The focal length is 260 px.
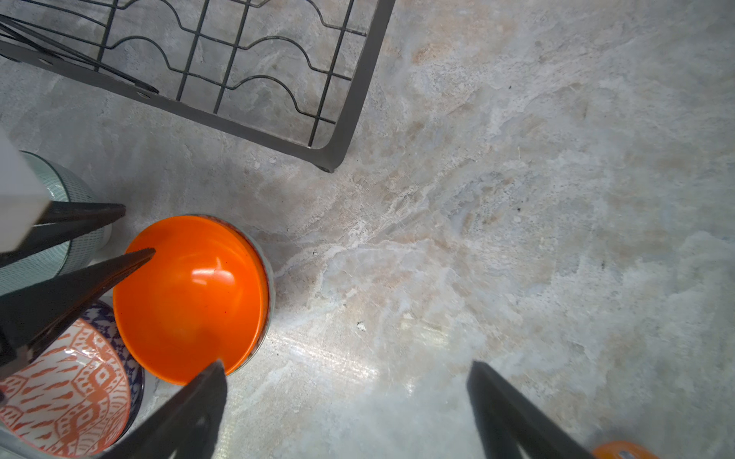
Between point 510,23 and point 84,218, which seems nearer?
point 84,218

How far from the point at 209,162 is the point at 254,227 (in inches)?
2.98

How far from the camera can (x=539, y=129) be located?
8.58 inches

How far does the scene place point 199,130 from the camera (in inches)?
9.97

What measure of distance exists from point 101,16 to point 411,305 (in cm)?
41.3

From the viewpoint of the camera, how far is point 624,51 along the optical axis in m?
0.211

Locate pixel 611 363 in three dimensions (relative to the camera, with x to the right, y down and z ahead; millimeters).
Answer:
(216, 102, 210)

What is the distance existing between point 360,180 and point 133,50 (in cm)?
26.3

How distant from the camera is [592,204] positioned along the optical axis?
0.213m

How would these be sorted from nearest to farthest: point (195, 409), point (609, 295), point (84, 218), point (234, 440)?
1. point (195, 409)
2. point (84, 218)
3. point (609, 295)
4. point (234, 440)

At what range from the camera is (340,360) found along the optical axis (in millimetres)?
237

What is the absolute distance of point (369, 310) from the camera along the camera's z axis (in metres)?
0.234

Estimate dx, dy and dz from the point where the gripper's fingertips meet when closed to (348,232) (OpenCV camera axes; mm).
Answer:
(1, -48, 142)

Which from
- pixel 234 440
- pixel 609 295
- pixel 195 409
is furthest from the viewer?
pixel 234 440

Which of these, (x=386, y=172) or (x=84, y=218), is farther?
(x=386, y=172)

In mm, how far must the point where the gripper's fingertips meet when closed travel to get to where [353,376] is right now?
160

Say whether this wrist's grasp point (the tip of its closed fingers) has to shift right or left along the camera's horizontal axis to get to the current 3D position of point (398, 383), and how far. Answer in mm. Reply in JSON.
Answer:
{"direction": "right", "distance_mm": 46}

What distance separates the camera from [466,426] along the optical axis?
223mm

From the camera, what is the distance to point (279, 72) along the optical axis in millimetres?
243

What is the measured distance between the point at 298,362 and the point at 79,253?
205mm

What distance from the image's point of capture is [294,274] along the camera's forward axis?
0.242m

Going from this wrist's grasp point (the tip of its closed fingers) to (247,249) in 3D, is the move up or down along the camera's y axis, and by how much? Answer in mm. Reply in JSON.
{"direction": "up", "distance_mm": 37}

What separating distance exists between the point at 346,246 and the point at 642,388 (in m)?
0.263

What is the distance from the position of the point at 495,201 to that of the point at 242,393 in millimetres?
286

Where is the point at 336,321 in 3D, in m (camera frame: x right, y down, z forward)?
(-0.012, 0.079, 0.237)

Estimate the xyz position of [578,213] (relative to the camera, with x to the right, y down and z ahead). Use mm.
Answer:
(192, -13, 214)
